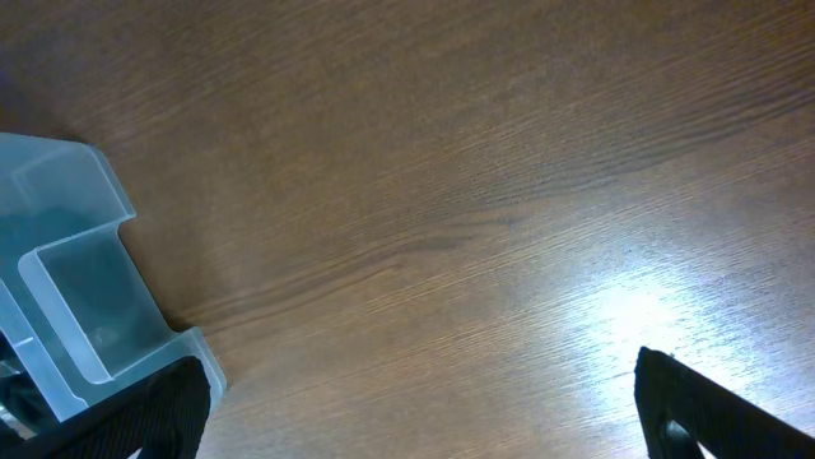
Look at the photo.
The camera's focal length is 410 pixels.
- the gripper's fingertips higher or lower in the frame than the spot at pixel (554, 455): higher
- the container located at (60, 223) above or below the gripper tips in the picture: above
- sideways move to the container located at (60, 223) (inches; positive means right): -9
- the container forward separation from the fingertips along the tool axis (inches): 7
